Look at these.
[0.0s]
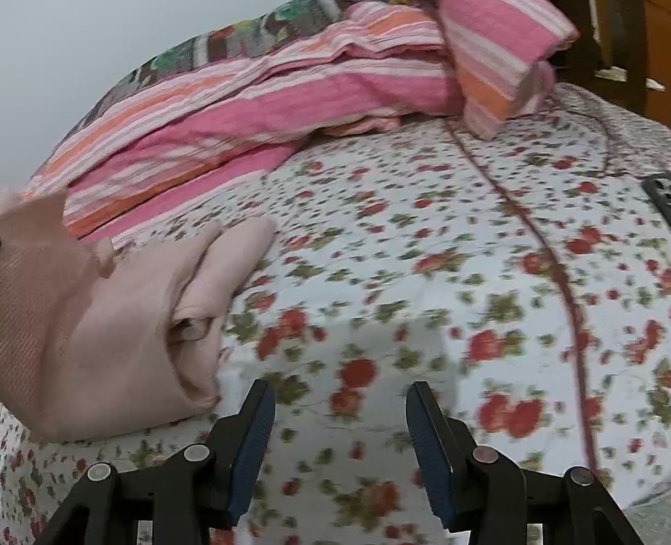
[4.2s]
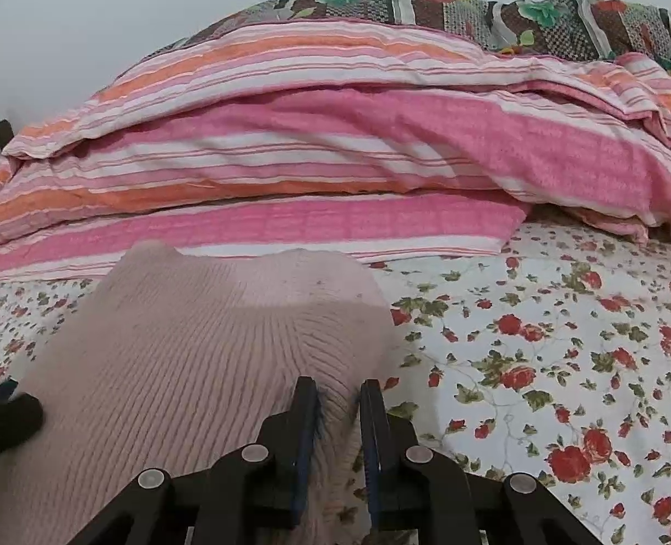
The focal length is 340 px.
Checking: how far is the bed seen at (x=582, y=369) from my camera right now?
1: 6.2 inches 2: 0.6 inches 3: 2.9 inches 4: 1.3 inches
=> 1
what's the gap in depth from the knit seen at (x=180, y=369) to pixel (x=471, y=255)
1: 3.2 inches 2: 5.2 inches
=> 2
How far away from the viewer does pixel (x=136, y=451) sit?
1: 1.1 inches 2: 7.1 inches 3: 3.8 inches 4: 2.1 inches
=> 3
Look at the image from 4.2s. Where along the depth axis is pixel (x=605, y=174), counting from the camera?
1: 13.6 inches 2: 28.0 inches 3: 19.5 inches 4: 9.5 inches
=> 4
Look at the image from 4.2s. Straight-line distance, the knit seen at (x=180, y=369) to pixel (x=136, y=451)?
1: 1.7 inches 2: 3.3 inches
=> 1
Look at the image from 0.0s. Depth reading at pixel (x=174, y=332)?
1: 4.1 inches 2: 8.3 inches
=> 2
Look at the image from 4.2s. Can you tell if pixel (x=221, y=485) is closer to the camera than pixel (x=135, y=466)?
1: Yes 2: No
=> 1
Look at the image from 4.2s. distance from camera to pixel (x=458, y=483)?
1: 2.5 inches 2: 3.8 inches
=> 1
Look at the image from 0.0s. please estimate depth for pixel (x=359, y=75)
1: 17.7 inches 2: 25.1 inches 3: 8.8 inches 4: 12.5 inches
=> 1
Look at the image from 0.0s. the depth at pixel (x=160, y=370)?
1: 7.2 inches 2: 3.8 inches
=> 1
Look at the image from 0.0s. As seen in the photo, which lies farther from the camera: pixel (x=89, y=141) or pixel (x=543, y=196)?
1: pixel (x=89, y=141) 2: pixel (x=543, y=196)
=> 1
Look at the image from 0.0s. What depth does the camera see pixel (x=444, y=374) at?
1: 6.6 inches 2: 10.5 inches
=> 1
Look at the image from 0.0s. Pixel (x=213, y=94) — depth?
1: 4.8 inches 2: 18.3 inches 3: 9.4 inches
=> 2
